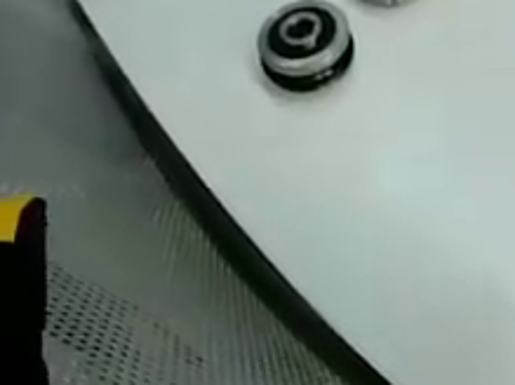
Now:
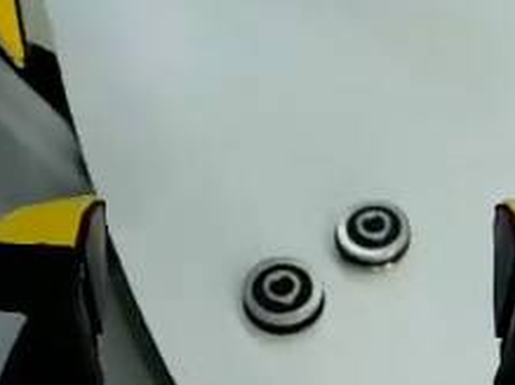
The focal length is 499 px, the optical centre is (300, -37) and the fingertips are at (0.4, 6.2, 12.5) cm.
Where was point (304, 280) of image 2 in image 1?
[324, 17]
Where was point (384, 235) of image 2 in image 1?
out of view
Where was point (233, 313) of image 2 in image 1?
[251, 81]
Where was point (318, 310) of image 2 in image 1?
[346, 52]
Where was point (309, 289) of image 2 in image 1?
[331, 27]
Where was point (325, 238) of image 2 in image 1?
out of view
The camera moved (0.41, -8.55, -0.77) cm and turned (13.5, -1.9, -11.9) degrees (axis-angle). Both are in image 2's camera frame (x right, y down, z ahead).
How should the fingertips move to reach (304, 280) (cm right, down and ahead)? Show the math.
In image 1: (324, 17)
Lens distortion: too large to triangulate
Estimated depth ≈ 22.1 cm
Right of the camera ≈ 0.2 cm
Down from the camera ≈ 16.5 cm
Offset = (right, down, depth) - fingertips = (0.2, 16.5, 22.1) - (0.4, 6.2, 12.5) = (-0.2, 10.3, 9.6) cm
If I closed now, would that point be between the fingertips? no
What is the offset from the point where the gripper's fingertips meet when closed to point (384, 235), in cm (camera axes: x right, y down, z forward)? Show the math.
In image 1: out of view, so can't triangulate
Estimated depth ≈ 24.4 cm
Right of the camera ≈ 4.6 cm
Down from the camera ≈ 15.1 cm
Offset = (right, down, depth) - fingertips = (4.6, 15.1, 24.4) - (0.4, 6.2, 12.5) = (4.2, 8.9, 11.9) cm
If I closed now, would that point be between the fingertips? no
